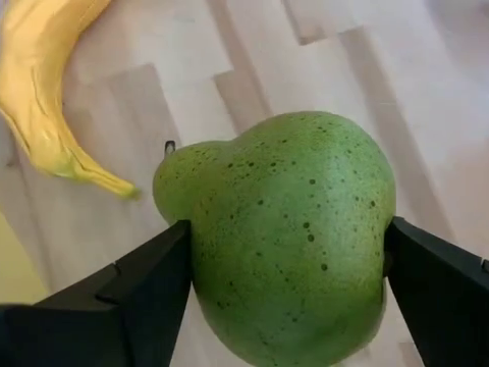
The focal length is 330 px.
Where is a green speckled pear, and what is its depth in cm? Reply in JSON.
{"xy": [282, 193], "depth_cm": 8.7}
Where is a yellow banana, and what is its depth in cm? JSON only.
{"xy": [43, 23], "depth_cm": 16.2}
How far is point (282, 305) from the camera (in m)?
0.084
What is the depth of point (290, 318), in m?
0.084
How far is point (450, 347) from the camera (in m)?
0.073
